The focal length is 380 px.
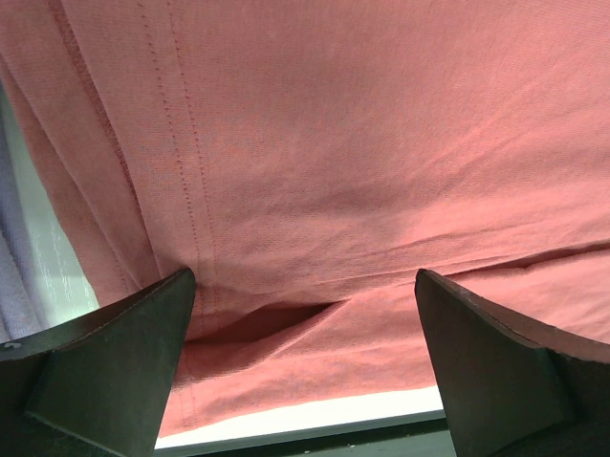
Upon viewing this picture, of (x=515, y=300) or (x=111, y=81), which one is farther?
(x=515, y=300)

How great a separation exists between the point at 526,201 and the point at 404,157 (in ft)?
0.220

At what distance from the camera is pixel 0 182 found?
0.110 metres

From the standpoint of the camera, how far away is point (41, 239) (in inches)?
4.95

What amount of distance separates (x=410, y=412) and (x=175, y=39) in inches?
11.63

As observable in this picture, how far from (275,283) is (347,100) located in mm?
74

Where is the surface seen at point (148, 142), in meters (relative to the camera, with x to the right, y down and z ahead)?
(-0.046, -0.025, 0.108)

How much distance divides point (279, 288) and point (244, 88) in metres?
0.078

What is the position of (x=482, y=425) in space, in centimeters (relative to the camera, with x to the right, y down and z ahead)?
(4.4, 4.9, 9.0)

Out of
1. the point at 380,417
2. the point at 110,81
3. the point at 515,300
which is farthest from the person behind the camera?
the point at 380,417

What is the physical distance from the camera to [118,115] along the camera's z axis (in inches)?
4.04

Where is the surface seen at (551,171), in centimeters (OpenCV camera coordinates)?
(10.3, -2.4, 15.2)

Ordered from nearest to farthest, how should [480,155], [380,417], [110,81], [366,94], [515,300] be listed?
[110,81], [366,94], [480,155], [515,300], [380,417]

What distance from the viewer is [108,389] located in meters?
0.085

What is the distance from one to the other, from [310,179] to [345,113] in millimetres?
25

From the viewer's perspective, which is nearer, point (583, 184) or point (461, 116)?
point (461, 116)

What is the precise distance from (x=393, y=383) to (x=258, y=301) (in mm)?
113

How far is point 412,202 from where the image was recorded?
5.73 inches

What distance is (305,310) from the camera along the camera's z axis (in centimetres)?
16.3

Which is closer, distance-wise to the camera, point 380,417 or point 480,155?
point 480,155

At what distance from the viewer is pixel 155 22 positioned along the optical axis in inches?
3.50

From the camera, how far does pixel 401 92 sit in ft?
0.392

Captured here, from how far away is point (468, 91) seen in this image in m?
0.125
